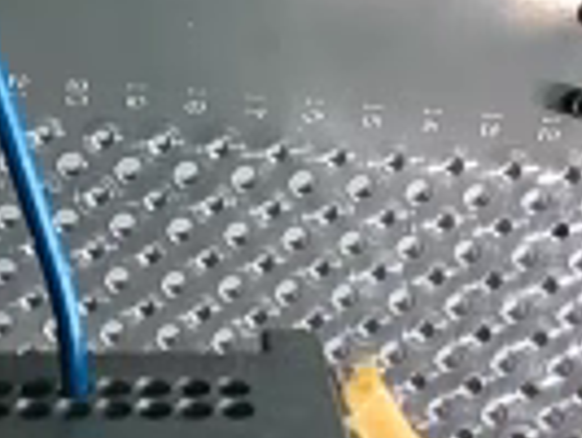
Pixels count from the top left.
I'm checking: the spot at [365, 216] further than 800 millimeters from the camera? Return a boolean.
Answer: False
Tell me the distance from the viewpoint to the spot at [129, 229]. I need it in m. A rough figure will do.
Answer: 0.45 meters
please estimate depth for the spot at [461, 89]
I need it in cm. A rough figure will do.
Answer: 45 centimeters
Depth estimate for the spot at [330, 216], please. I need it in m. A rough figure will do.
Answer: 0.46 meters
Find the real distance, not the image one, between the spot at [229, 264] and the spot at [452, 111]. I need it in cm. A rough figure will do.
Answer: 9 centimeters
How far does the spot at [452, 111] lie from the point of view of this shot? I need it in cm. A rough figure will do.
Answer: 46 centimeters
